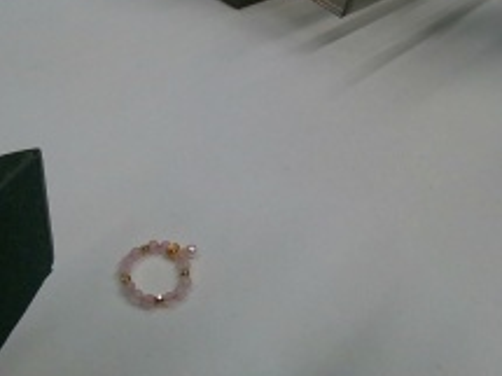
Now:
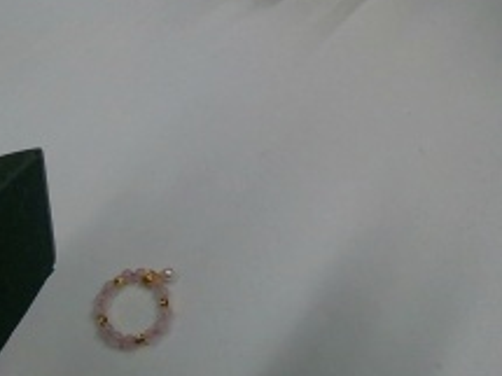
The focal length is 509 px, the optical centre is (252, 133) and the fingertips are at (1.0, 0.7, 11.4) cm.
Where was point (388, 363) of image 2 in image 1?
[393, 355]
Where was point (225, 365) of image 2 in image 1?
[238, 335]
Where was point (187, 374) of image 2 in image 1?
[202, 338]
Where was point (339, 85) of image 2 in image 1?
[361, 123]
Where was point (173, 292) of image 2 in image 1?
[193, 266]
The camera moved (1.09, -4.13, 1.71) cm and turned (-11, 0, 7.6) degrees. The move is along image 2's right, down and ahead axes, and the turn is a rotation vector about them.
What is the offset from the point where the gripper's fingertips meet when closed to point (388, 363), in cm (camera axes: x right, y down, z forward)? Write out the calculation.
Same point in image 1: (393, 355)
Lens distortion: small
Without the rotation = (393, 355) rotated by (11, 0, -7.6) degrees = (405, 228)
Shift in y = 228 - 363 = -135 px
Pixels from centre = 228 - 133 = 95 px
Depth = (focal length * move down - pixels from centre * move ahead) / shift = (509 * (-4.13) - 95 * 1.71) / (-135) = (-2102.17 - 162.45) / (-135) = -2264.62 / (-135) = 16.8 cm
Right of the camera = (x - centre x) * depth / focal length = (388 - 252) * 16.8 / 509 = 4.5 cm
Down from the camera = (y - centre y) * depth / focal length = (363 - 133) * 16.8 / 509 = 7.6 cm
Offset = (right, down, depth) - fingertips = (4.5, 7.6, 16.8) - (1.0, 0.7, 11.4) = (3.5, 6.9, 5.4) cm
Between the fingers? no
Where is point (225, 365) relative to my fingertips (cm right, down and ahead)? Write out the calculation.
Same point in image 1: (238, 335)
Lens distortion: small
Without the rotation = (238, 335) rotated by (11, 0, -7.6) degrees = (258, 229)
Shift in y = 229 - 365 = -136 px
Pixels from centre = 229 - 133 = 96 px
Depth = (focal length * move down - pixels from centre * move ahead) / shift = (509 * (-4.13) - 96 * 1.71) / (-136) = (-2102.17 - 164.16) / (-136) = -2266.33 / (-136) = 16.7 cm
Right of the camera = (x - centre x) * depth / focal length = (225 - 252) * 16.7 / 509 = -0.9 cm
Down from the camera = (y - centre y) * depth / focal length = (365 - 133) * 16.7 / 509 = 7.6 cm
Offset = (right, down, depth) - fingertips = (-0.9, 7.6, 16.7) - (1.0, 0.7, 11.4) = (-1.9, 6.9, 5.3) cm
Between the fingers? no
